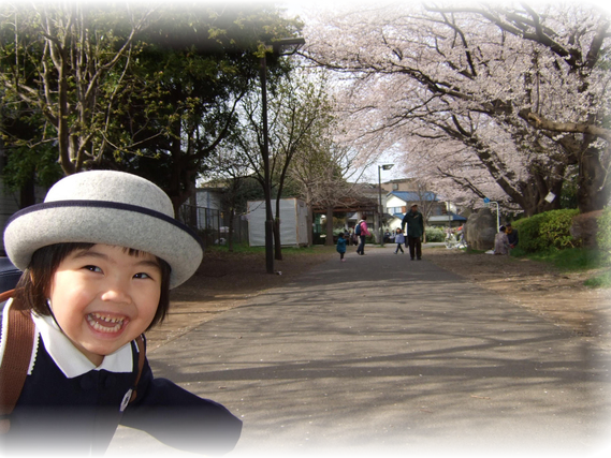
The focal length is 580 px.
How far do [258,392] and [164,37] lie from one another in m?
9.19

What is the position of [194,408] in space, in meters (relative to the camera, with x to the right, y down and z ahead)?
(-0.38, 0.62, 2.03)

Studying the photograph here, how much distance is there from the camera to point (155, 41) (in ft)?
38.0

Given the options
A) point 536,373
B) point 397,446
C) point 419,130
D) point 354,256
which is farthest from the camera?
point 354,256

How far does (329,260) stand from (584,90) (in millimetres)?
11791

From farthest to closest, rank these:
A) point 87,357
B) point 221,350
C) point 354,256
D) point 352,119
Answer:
point 354,256, point 352,119, point 221,350, point 87,357

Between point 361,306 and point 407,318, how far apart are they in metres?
1.36

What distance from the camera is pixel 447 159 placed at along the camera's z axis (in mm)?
25989

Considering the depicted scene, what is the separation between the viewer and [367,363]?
5476 mm

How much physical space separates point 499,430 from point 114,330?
287 cm

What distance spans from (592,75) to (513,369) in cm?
1019

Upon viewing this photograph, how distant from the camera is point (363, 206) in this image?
4912cm

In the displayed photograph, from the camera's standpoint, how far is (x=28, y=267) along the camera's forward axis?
182 cm

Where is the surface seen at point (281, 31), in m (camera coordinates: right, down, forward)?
(-0.44, -3.70, 10.94)

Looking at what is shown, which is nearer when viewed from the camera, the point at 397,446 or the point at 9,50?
the point at 397,446

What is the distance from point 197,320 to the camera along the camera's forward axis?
8.28 m

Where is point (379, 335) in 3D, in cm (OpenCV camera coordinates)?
(86, 123, 678)

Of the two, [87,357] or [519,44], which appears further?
[519,44]

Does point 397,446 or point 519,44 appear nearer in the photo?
point 397,446

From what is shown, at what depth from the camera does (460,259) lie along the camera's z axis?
20.7m

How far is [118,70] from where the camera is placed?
10202mm

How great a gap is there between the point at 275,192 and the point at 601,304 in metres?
36.9

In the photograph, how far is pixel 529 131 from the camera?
1586 cm
